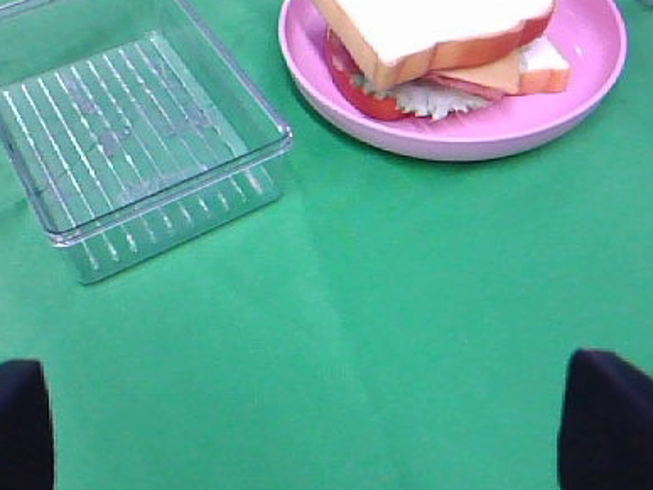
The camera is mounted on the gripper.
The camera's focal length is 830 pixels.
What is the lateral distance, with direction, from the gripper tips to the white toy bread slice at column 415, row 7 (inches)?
2.8 in to the right, more or less.
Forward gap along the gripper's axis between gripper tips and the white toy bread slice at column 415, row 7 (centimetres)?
About 38.2 cm.
